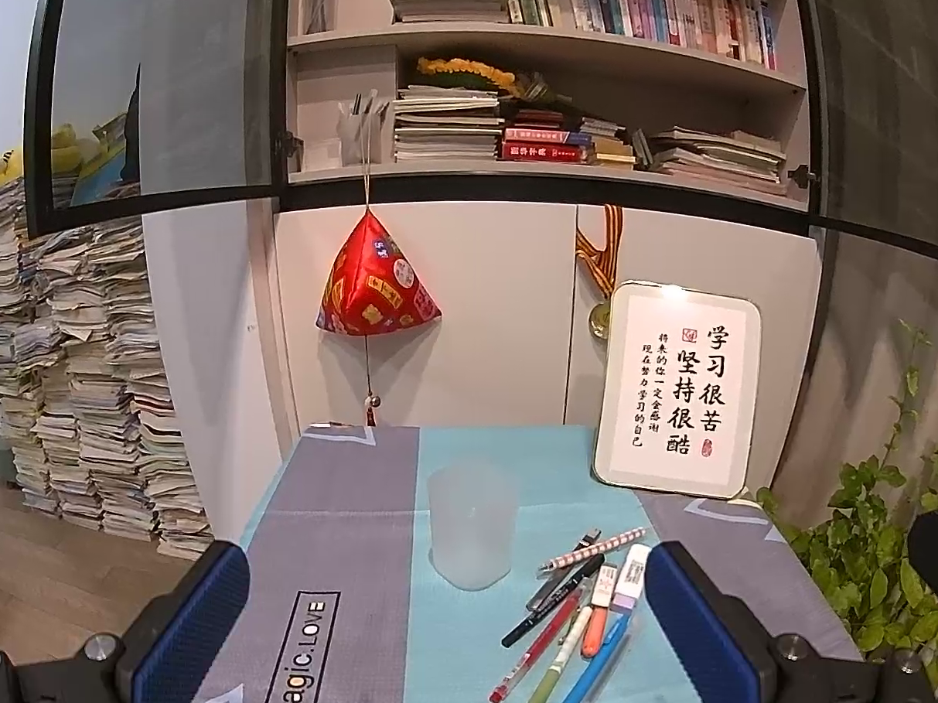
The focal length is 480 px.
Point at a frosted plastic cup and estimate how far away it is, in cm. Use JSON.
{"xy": [472, 528], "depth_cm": 36.7}
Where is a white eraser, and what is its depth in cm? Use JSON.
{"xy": [632, 575], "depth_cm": 38.2}
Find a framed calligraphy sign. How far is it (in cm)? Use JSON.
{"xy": [679, 389], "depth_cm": 51.0}
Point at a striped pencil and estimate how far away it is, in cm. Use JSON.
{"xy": [594, 549], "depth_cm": 42.1}
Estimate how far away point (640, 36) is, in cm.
68.1
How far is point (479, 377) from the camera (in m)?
0.858
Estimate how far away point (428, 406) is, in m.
0.889
